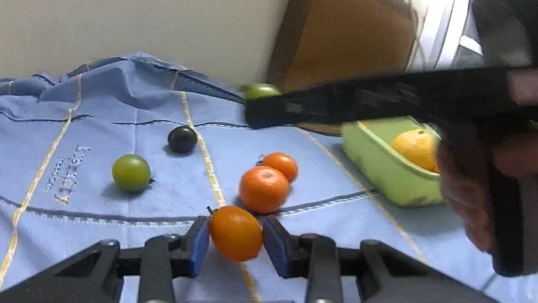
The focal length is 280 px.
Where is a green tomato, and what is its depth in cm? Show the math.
Position in the image: (131, 172)
Endpoints: (125, 154), (138, 193)
Size in the image = √((138 - 125)² + (193 - 154)²) = 41 px
Actual size ≈ 3.2 cm
Distance = focal length × actual size / size in the image = 280 × 3.2 / 41 = 21.9 cm
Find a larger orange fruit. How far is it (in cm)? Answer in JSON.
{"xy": [263, 184], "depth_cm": 21.3}
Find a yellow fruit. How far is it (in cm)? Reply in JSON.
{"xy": [414, 149], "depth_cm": 29.3}
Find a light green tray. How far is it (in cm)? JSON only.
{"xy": [381, 162], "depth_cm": 27.1}
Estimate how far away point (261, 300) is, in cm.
15.5
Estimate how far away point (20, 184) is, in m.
0.18
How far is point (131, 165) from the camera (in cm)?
20.5
